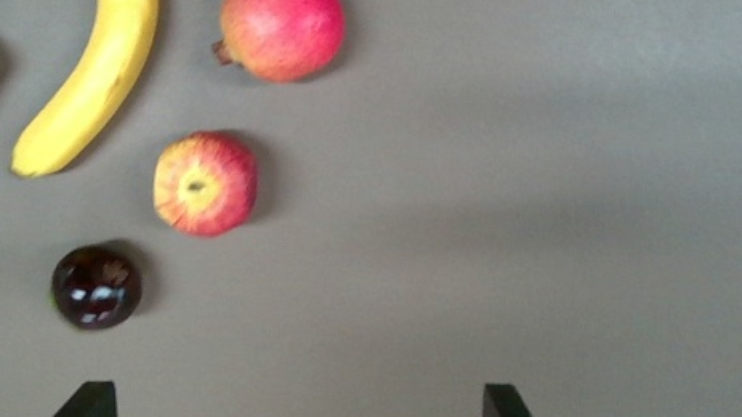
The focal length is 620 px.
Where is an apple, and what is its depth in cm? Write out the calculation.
Pixel: (207, 174)
Edge pixels: (205, 132), (205, 236)
Size in pixels = 236 − 132 = 104 px
Physical size ≈ 6.7 cm
Distance = focal length × physical size ÷ size in pixels = 620 × 6.7 ÷ 104 = 39.9 cm
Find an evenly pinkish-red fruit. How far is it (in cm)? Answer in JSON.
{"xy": [281, 15], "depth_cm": 37.2}
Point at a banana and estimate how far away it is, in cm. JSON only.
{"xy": [111, 63], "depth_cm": 40.9}
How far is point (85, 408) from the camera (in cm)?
13.4
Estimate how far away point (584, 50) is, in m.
0.445
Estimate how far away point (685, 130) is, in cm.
45.3
